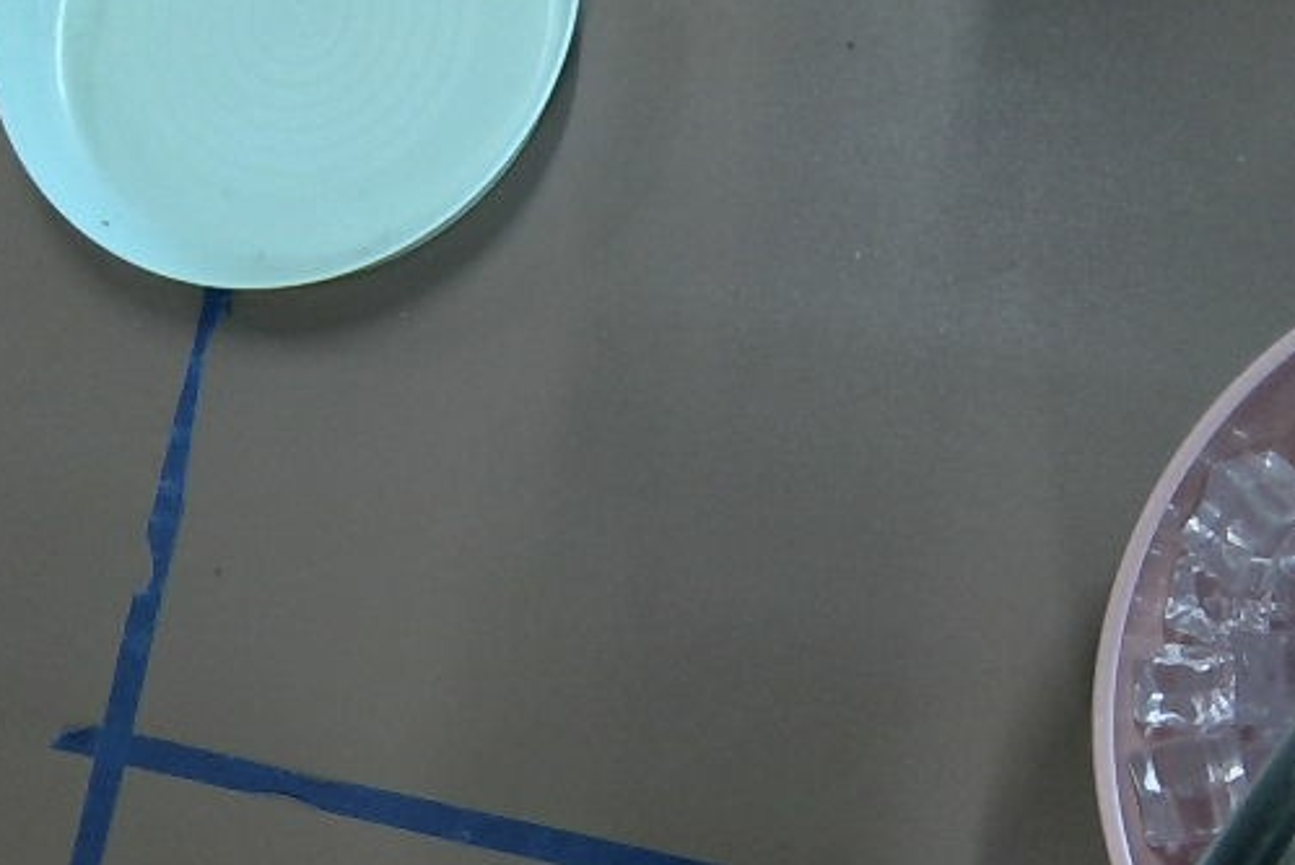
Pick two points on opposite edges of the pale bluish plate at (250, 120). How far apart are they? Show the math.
Real size: about 16.6 cm
Edge pixels: (3, 120), (535, 120)
Apparent size = 535 - 3 = 532 px
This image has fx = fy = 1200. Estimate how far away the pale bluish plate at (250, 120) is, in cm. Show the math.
Distance from the camera = focal length * real size / apparent size = 1200 * 16.6 / 532 = 37.4 cm
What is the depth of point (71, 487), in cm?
36.9
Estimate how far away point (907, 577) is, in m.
0.33
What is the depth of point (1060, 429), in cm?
33.2
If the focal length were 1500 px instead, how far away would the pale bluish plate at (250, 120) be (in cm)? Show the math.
Distance from the camera = focal length * real size / apparent size = 1500 * 16.6 / 532 = 46.8 cm
